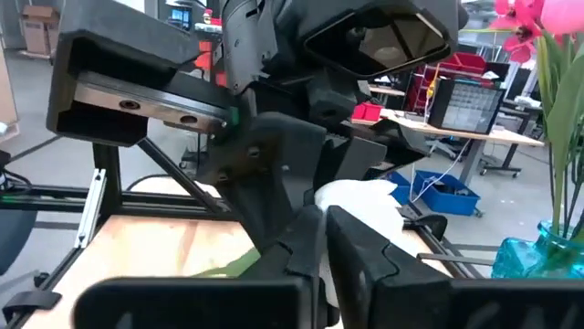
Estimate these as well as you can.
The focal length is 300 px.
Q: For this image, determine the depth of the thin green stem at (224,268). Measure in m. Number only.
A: 0.530
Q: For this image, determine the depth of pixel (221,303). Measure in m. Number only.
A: 0.036
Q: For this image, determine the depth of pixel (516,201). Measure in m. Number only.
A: 3.211
